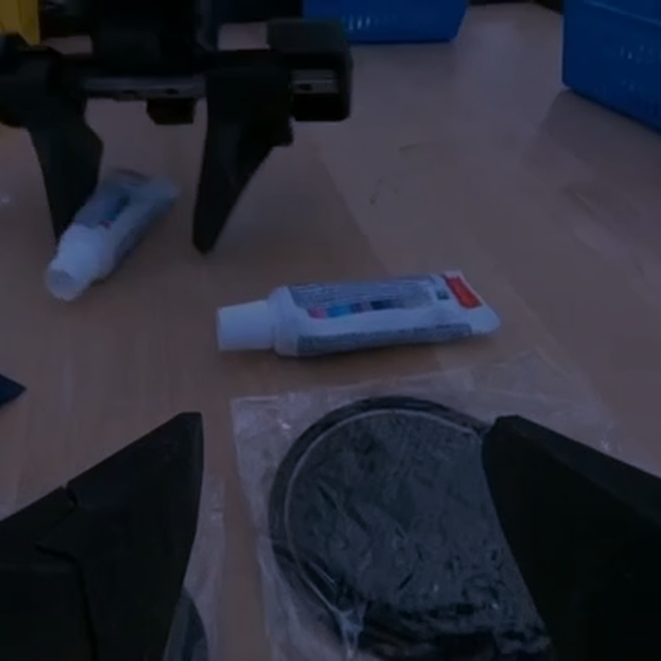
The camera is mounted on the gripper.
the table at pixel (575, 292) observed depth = 243 millimetres
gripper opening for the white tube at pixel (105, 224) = 26 millimetres
